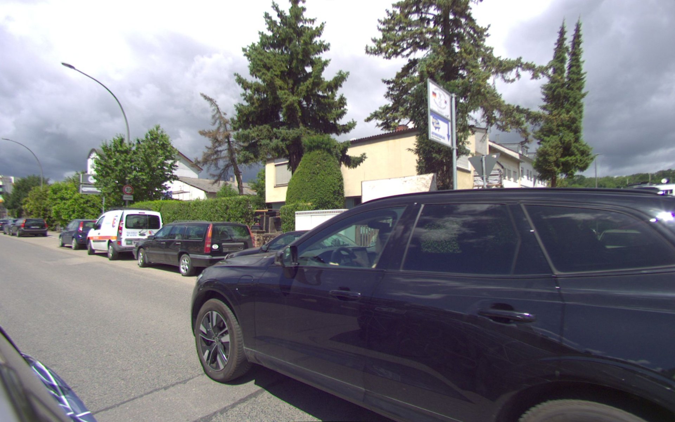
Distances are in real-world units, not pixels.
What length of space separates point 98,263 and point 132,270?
2.45m

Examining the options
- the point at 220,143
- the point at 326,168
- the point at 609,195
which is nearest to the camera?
the point at 609,195

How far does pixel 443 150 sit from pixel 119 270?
9.81m

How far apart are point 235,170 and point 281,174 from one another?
9.12m

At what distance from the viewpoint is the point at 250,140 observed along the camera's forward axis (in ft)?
48.2

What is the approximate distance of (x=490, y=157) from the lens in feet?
30.9

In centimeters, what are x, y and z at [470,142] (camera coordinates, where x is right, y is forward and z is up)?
(398, 1013, 188)

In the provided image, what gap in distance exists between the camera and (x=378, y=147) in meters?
20.8

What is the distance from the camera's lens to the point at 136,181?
21591 mm

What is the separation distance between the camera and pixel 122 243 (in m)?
12.4

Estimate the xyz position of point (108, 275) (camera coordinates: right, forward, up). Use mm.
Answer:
(-6012, 9403, -1709)

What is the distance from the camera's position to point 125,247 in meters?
12.5

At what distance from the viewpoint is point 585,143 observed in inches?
718

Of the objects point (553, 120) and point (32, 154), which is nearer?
point (553, 120)

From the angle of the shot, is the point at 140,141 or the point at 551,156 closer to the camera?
the point at 551,156

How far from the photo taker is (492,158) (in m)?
9.41

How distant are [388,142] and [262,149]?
827 cm

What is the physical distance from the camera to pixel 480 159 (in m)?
9.60

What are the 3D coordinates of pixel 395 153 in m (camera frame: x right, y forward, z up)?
(3.60, 20.06, 3.14)

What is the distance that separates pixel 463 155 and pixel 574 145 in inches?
462

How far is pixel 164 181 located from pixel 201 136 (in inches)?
362

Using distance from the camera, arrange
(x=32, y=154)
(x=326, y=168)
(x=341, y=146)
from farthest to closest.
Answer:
(x=32, y=154)
(x=341, y=146)
(x=326, y=168)

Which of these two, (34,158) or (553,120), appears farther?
(34,158)
